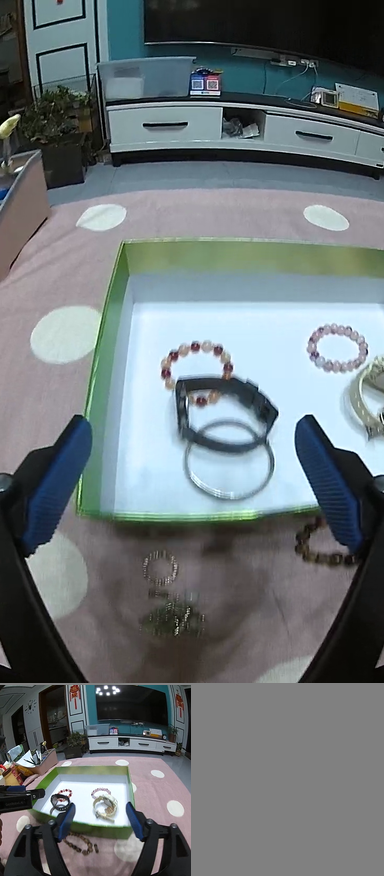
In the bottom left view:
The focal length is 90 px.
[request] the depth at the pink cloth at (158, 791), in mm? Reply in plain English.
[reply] The range from the camera to the pink cloth at (158, 791) is 261 mm.
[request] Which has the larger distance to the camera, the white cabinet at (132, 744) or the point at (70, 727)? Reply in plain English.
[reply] Depth comparison of the white cabinet at (132, 744) and the point at (70, 727): the farther is the point at (70, 727).
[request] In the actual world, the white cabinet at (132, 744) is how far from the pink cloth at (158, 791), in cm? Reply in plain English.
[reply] The estimated distance from the pink cloth at (158, 791) to the white cabinet at (132, 744) is 162.4 cm.
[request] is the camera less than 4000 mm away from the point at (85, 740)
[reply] Yes.
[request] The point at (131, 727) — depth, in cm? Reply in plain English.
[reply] The z-distance from the camera to the point at (131, 727) is 164.7 cm.
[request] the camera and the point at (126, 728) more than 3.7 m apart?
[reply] No.
